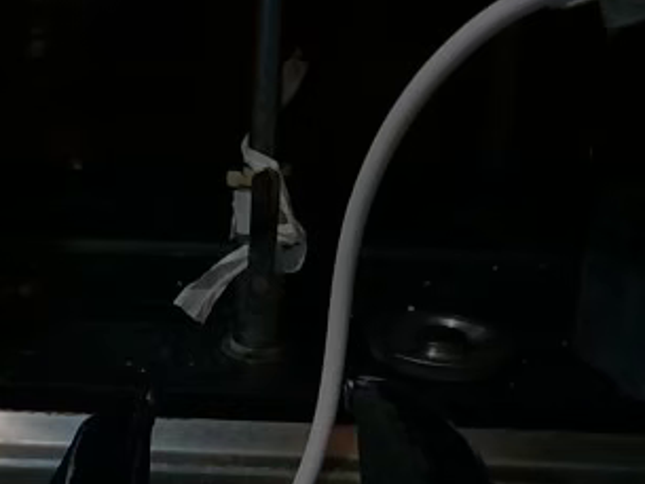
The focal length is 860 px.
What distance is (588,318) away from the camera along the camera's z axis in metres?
0.505

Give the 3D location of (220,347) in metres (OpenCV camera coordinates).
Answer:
(-0.061, 0.063, 0.498)

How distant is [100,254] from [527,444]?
0.269 m

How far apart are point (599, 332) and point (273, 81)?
0.753 ft

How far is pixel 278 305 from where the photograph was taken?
0.442 metres

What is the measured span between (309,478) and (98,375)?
132 mm

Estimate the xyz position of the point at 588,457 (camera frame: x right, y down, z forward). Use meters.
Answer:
(0.135, 0.112, 0.460)

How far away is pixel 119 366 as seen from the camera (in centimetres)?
47.5

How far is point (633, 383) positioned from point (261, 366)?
0.200 m

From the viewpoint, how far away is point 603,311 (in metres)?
0.496

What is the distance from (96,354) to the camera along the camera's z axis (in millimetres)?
485

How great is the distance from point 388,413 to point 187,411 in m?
0.368

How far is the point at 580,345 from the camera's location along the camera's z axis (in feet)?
1.683

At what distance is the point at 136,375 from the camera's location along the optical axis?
467 mm

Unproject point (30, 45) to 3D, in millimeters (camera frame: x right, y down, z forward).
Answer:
(-171, -116, 480)

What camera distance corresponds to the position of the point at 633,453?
0.463 meters

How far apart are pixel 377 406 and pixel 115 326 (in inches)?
17.16

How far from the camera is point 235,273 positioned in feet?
1.442
